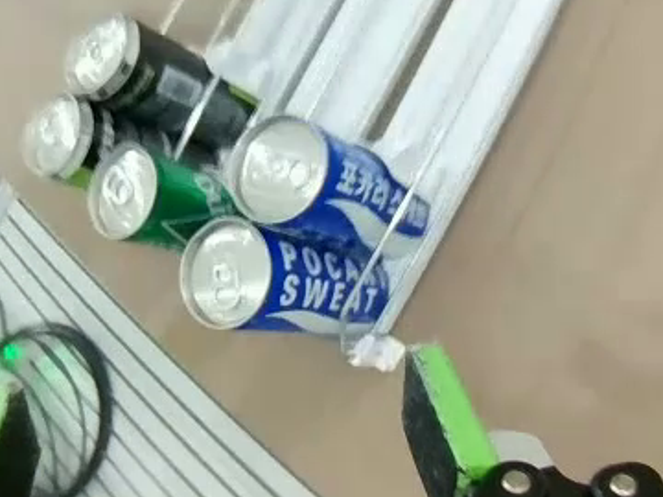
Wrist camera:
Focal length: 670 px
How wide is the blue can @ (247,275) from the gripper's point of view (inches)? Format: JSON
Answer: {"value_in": 1.8}
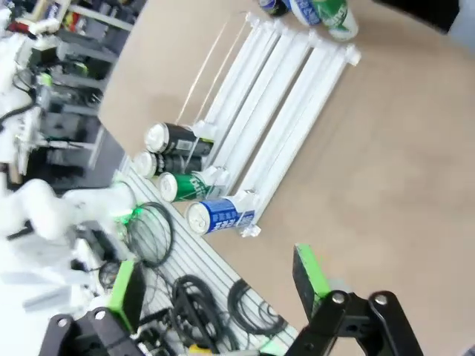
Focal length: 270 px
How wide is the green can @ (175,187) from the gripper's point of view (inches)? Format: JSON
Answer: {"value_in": 1.7}
